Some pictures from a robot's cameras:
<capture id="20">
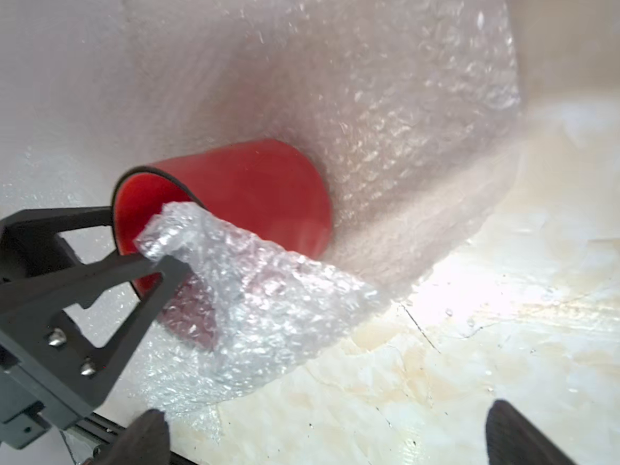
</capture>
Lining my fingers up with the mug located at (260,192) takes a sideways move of 3.5 centimetres left.
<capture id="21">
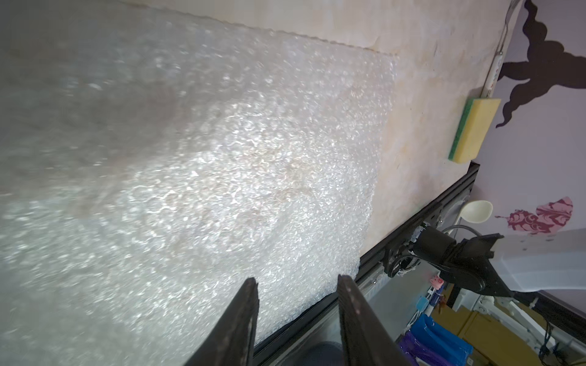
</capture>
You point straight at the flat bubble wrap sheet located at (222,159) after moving 5.4 centimetres left and 3.0 centimetres up.
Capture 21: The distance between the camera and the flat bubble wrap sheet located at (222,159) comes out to 15.2 centimetres.
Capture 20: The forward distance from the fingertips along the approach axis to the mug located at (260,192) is 10.2 centimetres.
